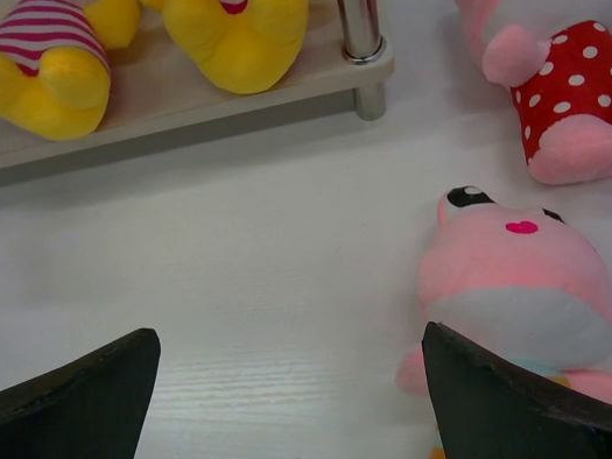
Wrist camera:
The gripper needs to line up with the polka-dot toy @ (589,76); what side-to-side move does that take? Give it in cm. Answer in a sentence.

To line the gripper up with the polka-dot toy @ (589,76), it needs to move 18 cm right.

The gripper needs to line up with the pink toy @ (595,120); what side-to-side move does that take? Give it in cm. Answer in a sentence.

To line the gripper up with the pink toy @ (595,120), it needs to move 17 cm right.

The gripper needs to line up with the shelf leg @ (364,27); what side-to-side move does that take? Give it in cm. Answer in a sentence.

To line the gripper up with the shelf leg @ (364,27), it needs to move 4 cm right.

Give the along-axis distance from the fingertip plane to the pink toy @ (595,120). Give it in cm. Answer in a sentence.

To be level with the pink toy @ (595,120), the gripper must still advance 15 cm.

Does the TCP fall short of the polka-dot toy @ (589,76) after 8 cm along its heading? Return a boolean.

true

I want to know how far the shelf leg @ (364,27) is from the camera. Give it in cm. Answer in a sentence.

The shelf leg @ (364,27) has a depth from the camera of 30 cm.

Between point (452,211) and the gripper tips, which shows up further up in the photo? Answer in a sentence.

In the photo, point (452,211) appears further up.

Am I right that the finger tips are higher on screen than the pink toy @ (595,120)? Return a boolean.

False.

